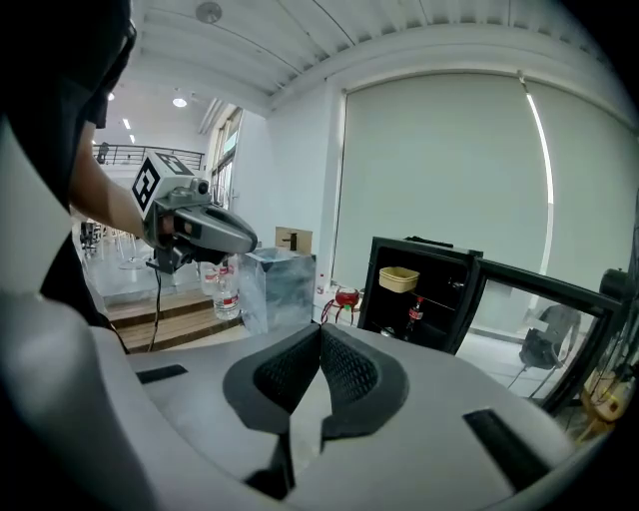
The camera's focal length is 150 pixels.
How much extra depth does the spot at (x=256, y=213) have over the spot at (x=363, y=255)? 0.72 m
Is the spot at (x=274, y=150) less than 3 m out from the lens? Yes
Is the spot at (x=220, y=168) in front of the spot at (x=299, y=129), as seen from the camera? No
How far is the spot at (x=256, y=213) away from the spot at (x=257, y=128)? 1.53 m
